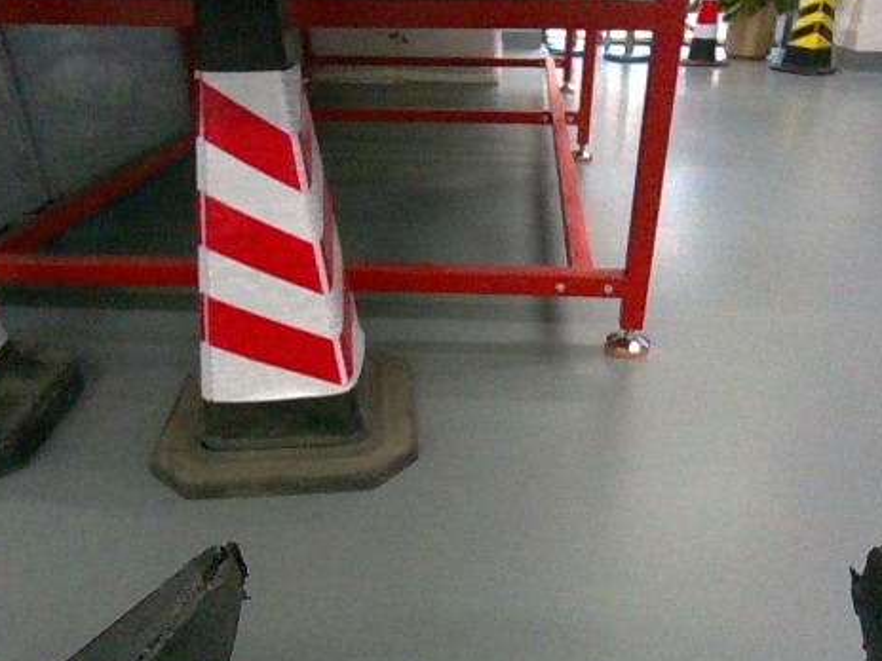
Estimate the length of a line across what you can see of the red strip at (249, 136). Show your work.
Actual size ≈ 5.3 cm
Edges: (236, 156), (261, 118)
Size in the image = √((261 − 236)² + (156 − 118)²) = 45 px
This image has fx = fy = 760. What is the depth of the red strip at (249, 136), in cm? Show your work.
Distance from the camera = focal length × actual size ÷ size in the image = 760 × 5.3 ÷ 45 = 89.5 cm
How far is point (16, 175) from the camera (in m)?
1.674
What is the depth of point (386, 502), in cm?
99.5
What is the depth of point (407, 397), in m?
1.167
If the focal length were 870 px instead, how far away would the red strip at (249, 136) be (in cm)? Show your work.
Distance from the camera = focal length × actual size ÷ size in the image = 870 × 5.3 ÷ 45 = 102.5 cm
